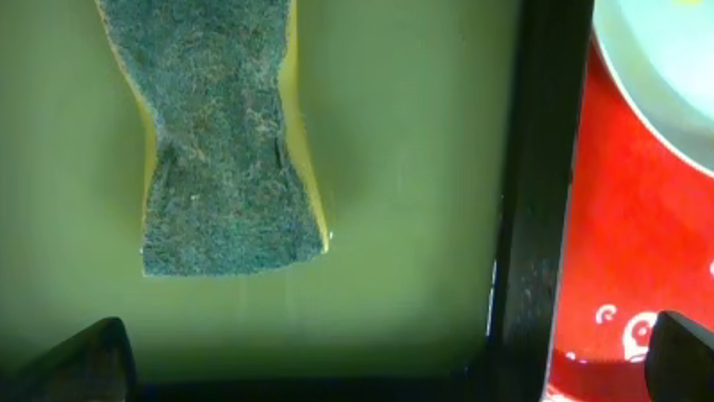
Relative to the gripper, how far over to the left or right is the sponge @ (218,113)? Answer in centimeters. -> Roughly 4.8 cm to the left.
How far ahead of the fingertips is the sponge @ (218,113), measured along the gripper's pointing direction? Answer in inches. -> 3.0 in in the pointing direction.
